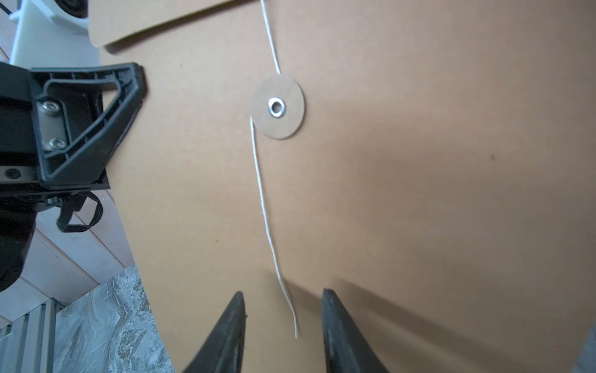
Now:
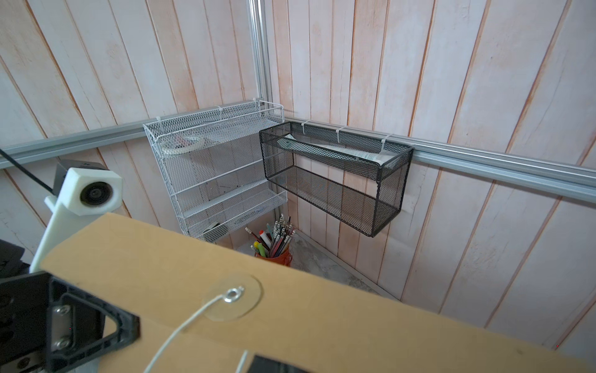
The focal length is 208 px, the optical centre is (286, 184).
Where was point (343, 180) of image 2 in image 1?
hidden
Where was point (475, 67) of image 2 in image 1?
out of view
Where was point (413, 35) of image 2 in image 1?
out of view
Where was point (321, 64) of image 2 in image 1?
out of view
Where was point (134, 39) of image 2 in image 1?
out of view
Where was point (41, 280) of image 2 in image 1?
moved
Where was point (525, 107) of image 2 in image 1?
out of view
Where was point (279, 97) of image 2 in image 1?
hidden
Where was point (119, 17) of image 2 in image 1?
out of view
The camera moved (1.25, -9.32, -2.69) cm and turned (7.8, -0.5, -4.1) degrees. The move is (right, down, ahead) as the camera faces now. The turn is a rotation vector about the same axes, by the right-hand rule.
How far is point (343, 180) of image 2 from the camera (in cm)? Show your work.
In image 1: hidden, so can't triangulate
Estimated depth: about 56.8 cm
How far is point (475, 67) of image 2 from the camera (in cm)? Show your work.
In image 1: out of view, so can't triangulate
Estimated depth: about 32.2 cm
